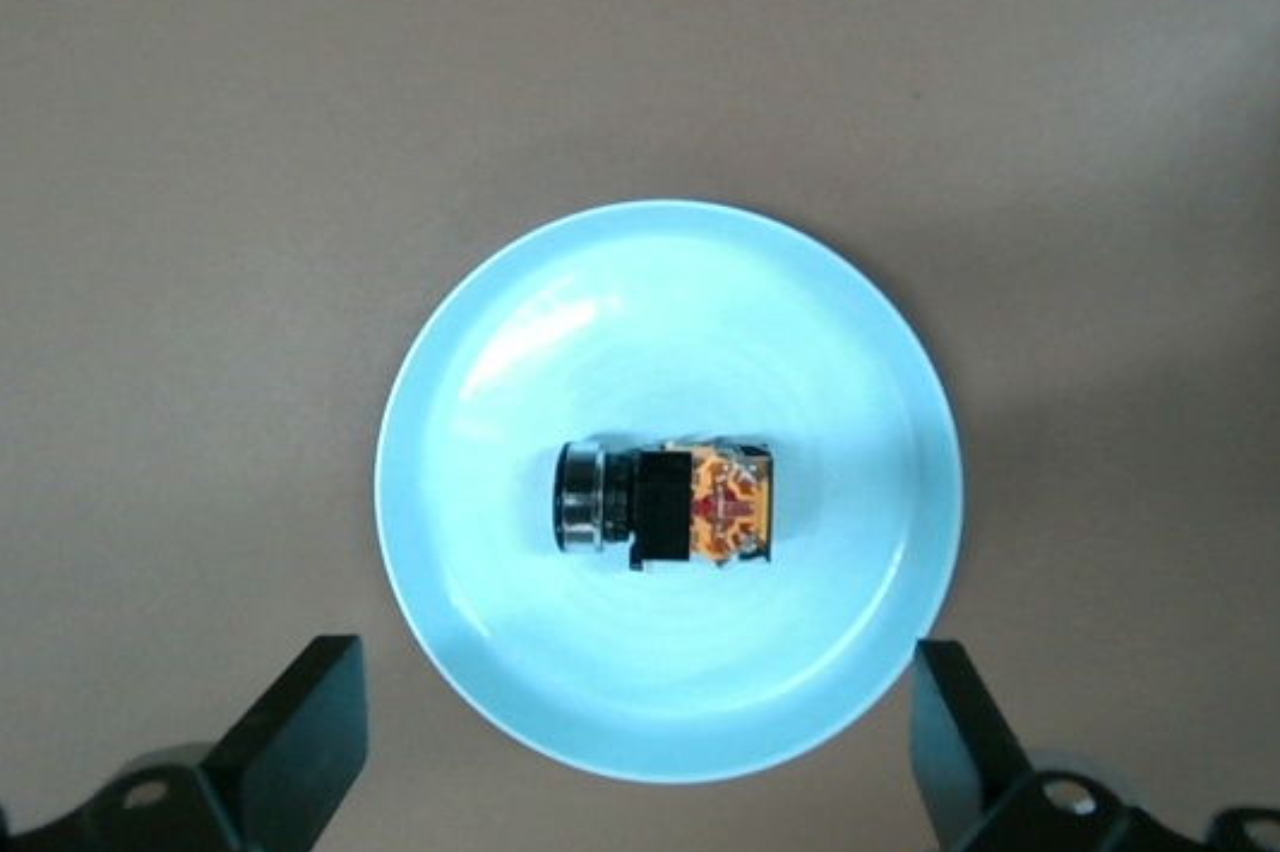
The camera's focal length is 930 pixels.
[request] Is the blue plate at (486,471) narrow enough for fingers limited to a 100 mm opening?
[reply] No.
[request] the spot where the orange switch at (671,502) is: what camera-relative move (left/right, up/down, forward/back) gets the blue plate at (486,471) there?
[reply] Right by 61 mm / down by 5 mm / back by 27 mm.
